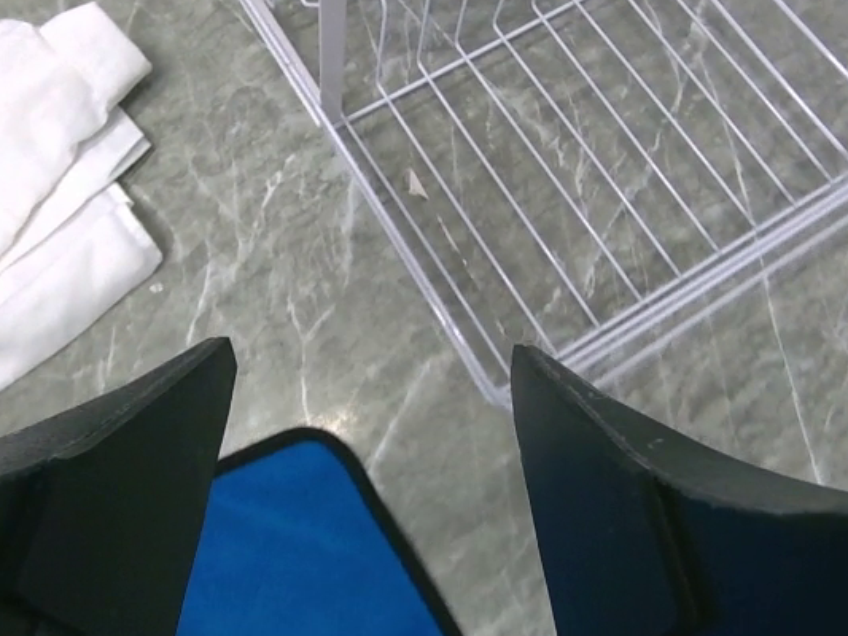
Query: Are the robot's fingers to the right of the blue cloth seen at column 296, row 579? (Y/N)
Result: Y.
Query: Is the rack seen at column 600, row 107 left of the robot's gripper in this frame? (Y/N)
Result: N.
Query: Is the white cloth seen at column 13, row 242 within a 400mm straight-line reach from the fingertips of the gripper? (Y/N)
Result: Y.
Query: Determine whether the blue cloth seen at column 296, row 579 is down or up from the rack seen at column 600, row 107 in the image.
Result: Down.
